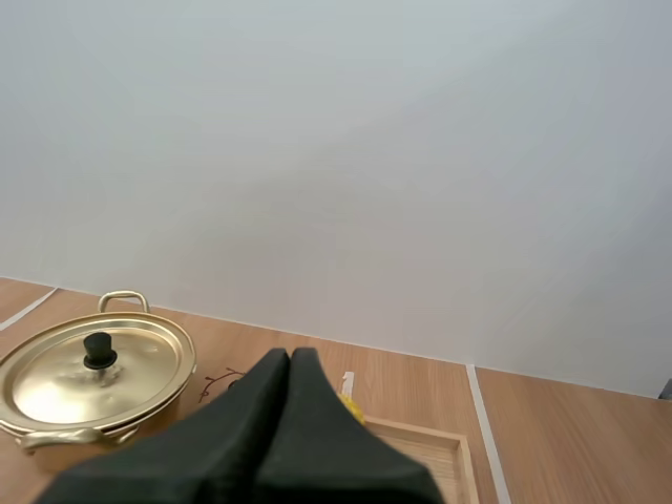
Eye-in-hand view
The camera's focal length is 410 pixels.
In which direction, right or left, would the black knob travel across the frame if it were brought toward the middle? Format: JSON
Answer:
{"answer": "right"}
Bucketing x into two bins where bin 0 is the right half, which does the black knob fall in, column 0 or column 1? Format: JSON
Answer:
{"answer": "column 1"}
